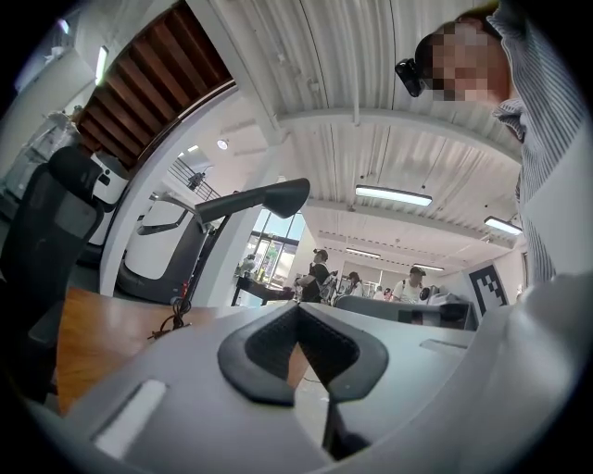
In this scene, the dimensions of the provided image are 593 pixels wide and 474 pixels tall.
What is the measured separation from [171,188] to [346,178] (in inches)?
225.80

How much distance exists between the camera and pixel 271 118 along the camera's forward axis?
53.77 inches

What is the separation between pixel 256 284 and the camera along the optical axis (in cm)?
166.2

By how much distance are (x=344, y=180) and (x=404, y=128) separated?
1253 mm

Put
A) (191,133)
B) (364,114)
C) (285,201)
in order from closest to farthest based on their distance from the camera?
(285,201) < (191,133) < (364,114)

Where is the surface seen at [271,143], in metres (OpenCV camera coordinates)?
(-0.337, -1.266, 1.723)

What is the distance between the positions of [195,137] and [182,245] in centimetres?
104.0

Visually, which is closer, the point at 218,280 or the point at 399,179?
the point at 218,280

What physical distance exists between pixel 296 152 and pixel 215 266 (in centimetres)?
198.6

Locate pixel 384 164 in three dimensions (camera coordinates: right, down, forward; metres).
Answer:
(1.263, -1.025, 1.700)

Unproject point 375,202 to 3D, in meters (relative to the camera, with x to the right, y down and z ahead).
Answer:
(1.565, -0.651, 2.511)

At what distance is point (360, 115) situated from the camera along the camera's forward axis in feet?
3.570

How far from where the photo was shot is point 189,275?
1.283 metres

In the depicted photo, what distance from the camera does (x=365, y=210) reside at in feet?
8.797

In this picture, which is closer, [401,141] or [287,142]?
[401,141]

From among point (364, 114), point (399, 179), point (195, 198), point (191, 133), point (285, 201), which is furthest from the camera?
point (195, 198)

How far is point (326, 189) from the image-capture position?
2.668 m

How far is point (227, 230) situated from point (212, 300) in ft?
2.318

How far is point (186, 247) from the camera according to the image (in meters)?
1.233

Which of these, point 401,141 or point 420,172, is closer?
point 401,141

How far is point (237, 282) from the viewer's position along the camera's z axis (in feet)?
5.581

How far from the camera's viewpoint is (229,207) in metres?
0.290

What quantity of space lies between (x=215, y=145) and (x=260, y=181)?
600.0 cm
